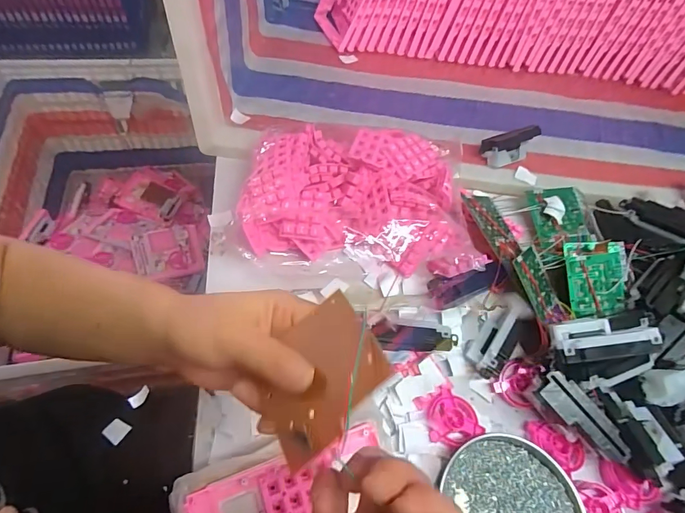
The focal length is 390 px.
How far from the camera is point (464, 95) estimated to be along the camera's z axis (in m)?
0.66

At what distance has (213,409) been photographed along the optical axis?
1.241 ft

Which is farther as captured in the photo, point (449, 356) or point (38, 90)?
point (38, 90)

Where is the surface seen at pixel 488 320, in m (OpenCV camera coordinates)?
(0.169, 0.075, 0.456)

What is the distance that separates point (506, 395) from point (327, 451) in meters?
0.30

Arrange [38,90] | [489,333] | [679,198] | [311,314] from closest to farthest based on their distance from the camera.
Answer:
1. [311,314]
2. [489,333]
3. [679,198]
4. [38,90]

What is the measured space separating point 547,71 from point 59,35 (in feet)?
6.19

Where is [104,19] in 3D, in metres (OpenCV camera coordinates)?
(-0.979, -0.973, 1.587)

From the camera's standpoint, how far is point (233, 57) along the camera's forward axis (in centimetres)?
62.1

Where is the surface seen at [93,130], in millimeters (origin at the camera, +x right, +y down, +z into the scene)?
(-740, -375, 1146)

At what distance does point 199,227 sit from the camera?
3.899 ft

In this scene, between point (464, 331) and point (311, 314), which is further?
point (464, 331)

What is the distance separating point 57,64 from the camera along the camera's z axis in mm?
991

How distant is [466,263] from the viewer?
1.526 feet

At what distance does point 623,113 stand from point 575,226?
29.0 centimetres

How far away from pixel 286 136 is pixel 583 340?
385mm

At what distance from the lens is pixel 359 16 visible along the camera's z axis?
659 mm

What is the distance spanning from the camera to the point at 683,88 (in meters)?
0.70

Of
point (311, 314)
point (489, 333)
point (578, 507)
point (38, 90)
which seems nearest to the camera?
point (311, 314)

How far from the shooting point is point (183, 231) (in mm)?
1057

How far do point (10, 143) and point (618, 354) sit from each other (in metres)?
1.36

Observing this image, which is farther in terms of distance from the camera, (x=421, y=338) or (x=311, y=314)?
(x=421, y=338)

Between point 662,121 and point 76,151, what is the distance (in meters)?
1.49
